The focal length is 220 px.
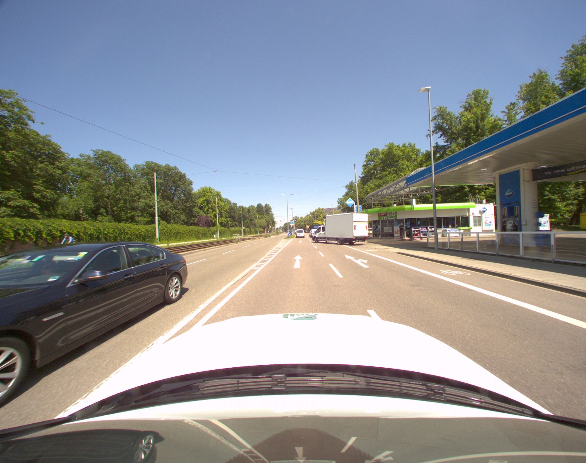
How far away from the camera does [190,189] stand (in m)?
50.1

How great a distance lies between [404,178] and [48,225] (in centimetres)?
3034

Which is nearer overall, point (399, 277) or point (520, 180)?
point (399, 277)

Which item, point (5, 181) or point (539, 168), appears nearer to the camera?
point (539, 168)

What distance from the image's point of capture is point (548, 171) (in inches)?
438

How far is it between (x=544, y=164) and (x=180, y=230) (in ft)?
143

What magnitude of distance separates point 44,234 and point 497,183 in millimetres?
33720

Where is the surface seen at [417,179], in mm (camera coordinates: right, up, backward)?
(9000, 3755, -16442)

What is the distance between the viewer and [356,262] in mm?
10430

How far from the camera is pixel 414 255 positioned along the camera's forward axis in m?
12.1

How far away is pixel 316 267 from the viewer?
926 centimetres

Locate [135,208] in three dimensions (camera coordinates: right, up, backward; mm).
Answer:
(-25498, 3362, -34618)

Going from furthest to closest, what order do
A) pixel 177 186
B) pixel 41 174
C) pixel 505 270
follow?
pixel 177 186 → pixel 41 174 → pixel 505 270

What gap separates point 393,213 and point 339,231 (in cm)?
861

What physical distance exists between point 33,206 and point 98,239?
18.6 ft

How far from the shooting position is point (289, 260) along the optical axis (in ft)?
37.7

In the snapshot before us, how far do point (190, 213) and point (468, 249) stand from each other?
52.6 metres

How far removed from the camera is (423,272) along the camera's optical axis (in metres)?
7.71

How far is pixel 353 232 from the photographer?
22240 millimetres

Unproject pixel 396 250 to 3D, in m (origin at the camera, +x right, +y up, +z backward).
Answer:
(7.19, -1.43, -15.82)

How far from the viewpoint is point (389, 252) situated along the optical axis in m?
14.9

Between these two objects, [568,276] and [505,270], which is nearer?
[568,276]

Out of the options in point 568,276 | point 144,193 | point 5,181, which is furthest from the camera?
point 144,193
